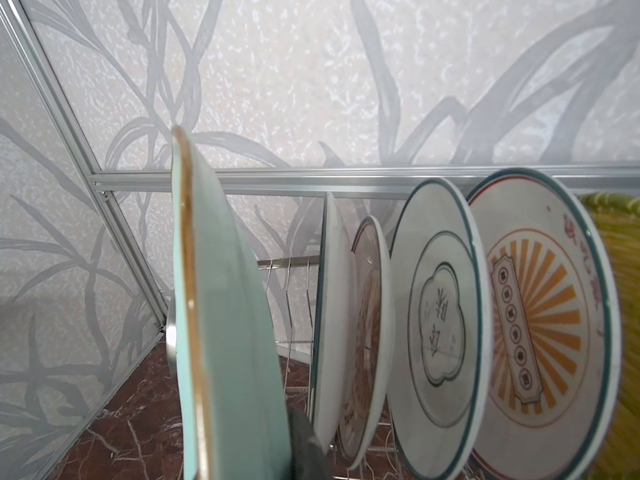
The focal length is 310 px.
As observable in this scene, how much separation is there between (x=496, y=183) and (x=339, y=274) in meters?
0.15

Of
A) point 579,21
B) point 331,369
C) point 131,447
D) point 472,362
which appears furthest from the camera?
point 131,447

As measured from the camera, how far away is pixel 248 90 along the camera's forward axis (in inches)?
16.98

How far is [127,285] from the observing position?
0.72 meters

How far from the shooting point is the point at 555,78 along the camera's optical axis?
0.34m

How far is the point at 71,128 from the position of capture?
550 millimetres

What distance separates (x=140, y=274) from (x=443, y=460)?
756mm

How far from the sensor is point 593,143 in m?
0.36

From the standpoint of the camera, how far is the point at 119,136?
54.7 centimetres

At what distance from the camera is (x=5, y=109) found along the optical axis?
46.1cm

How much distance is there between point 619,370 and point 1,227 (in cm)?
76.2

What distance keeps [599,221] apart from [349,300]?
7.15 inches

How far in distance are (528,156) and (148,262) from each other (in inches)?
29.58

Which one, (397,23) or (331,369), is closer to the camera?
(331,369)

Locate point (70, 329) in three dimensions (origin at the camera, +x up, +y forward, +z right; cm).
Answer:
(-18.5, 59.9, -54.4)

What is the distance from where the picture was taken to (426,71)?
0.37m

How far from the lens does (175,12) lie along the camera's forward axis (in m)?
0.40

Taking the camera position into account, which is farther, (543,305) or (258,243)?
(258,243)

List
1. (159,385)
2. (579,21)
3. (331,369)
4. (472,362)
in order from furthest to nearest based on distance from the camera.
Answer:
(159,385) > (579,21) > (472,362) > (331,369)

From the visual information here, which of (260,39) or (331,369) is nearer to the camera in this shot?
(331,369)

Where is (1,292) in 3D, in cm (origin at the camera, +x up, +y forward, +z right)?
(-9.1, 47.7, -58.1)

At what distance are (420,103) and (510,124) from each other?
89 mm

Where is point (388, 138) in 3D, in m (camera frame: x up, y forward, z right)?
(0.117, 0.414, 0.079)
